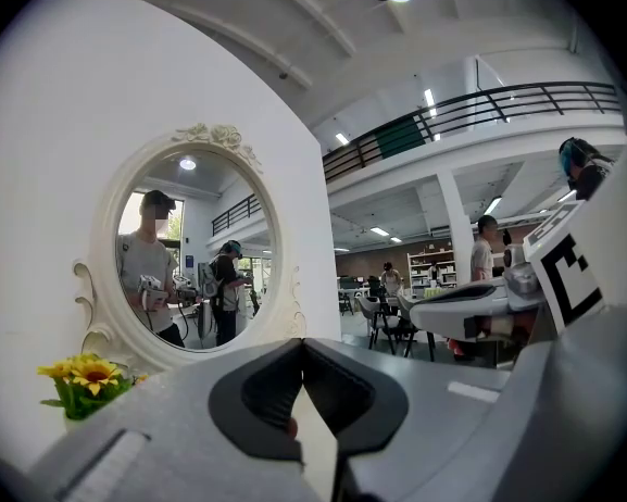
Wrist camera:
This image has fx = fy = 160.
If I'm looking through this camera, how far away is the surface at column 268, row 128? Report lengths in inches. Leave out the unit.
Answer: 23.0
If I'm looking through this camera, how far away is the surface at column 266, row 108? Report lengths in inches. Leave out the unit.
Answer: 23.6
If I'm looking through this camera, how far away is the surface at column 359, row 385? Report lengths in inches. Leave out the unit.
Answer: 2.2
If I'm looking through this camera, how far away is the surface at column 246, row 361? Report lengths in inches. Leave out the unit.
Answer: 2.7
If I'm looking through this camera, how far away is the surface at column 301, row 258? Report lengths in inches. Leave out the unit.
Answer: 24.5
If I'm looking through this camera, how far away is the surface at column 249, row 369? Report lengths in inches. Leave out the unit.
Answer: 2.4
